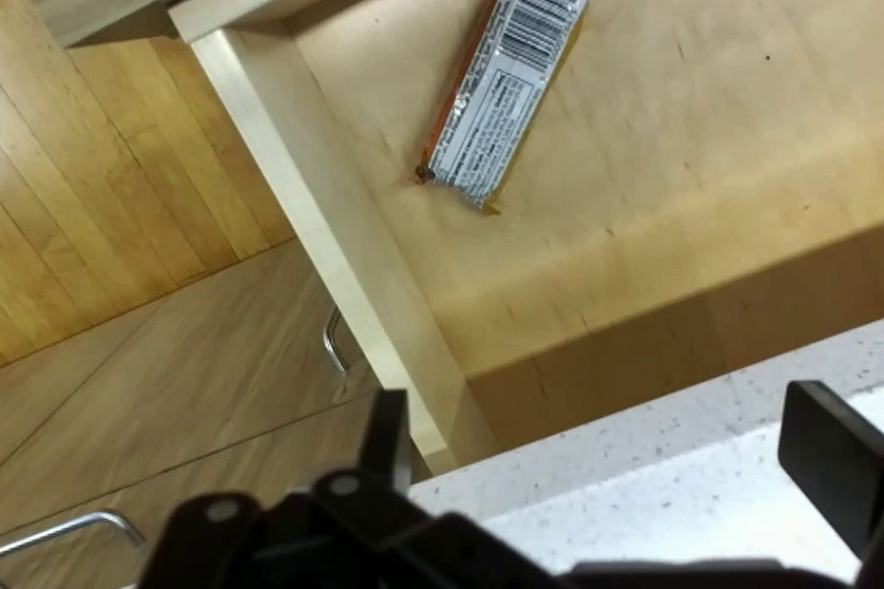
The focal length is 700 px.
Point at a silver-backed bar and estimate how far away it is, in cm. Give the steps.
Location: (506, 103)
Edge pixels: (458, 75), (537, 107)
Size in the image = √((537 − 458)² + (107 − 75)²) = 85 px
Real size ≈ 3.8 cm
Distance from the camera = focal length × real size / size in the image = 700 × 3.8 / 85 = 31.3 cm
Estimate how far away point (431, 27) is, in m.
0.317
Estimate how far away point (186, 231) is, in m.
1.147
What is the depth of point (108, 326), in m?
1.116
